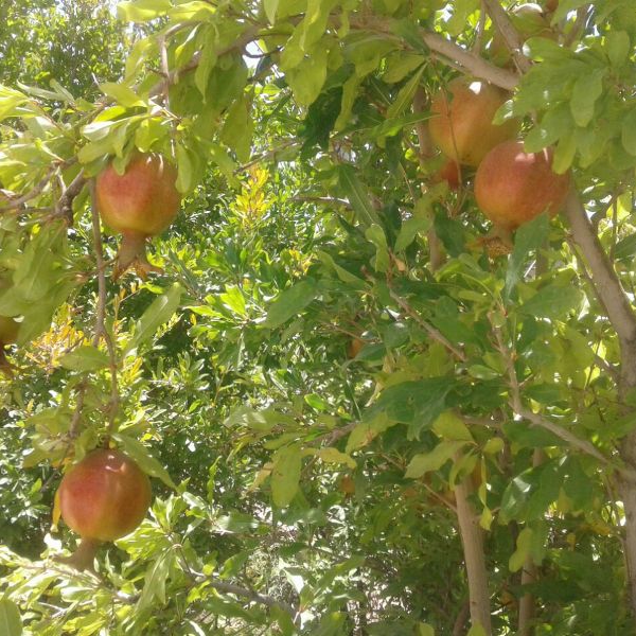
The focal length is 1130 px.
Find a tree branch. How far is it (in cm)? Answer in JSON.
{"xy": [103, 317], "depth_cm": 95.1}
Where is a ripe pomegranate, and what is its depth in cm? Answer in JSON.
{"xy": [138, 202], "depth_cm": 95.1}
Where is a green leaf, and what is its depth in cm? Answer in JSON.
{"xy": [524, 249], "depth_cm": 91.0}
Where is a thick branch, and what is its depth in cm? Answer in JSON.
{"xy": [600, 269], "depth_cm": 103.8}
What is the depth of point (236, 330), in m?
1.342
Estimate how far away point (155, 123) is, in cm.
93.0
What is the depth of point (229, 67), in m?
1.041
